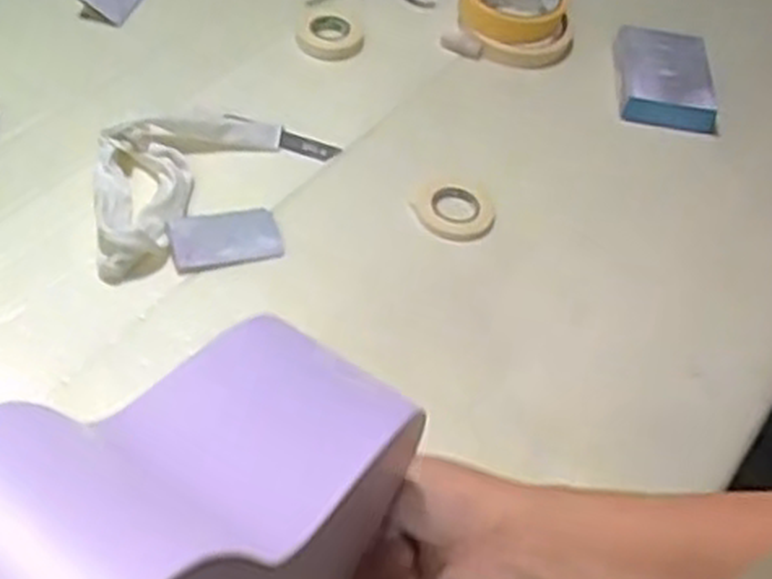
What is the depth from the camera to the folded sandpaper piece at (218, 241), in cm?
63.9
